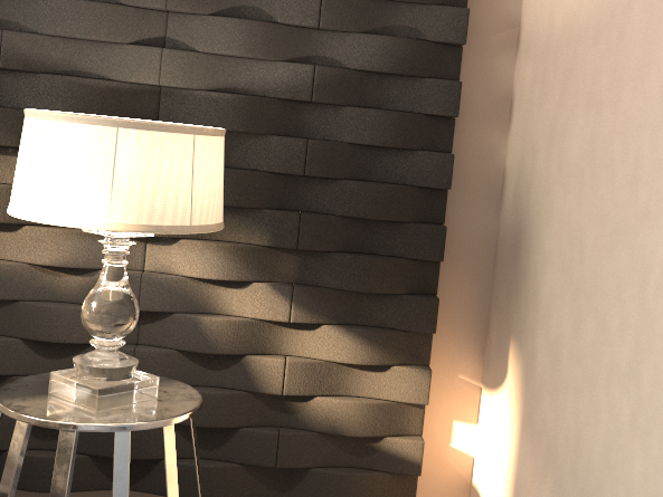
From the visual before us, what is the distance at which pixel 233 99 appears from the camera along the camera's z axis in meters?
2.60

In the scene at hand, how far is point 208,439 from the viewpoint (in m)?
2.75

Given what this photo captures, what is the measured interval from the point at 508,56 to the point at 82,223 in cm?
130

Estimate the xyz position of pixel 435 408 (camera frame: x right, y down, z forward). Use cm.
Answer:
(30, 45, 283)

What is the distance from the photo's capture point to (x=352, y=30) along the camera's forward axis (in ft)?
8.58

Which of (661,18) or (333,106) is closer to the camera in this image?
(661,18)

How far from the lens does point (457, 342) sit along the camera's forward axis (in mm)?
2810

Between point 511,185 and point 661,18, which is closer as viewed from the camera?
point 661,18

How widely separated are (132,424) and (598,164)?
3.61 ft

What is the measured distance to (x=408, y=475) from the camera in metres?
2.76

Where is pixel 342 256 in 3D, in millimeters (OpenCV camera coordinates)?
(32, 20, 2682)

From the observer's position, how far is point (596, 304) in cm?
181

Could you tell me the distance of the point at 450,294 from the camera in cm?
279

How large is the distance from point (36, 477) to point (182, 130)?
1148mm

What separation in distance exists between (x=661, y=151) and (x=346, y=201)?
48.6 inches

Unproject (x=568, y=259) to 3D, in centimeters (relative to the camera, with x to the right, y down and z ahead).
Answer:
(49, 2, 202)

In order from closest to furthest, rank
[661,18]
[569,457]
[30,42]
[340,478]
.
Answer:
[661,18] < [569,457] < [30,42] < [340,478]

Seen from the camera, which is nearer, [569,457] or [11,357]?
[569,457]

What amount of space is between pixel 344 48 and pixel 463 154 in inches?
17.7

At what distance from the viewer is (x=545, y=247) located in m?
2.22

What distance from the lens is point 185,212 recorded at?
6.90ft

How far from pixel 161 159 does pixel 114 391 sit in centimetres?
53

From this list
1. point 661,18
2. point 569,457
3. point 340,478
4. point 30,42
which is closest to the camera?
point 661,18
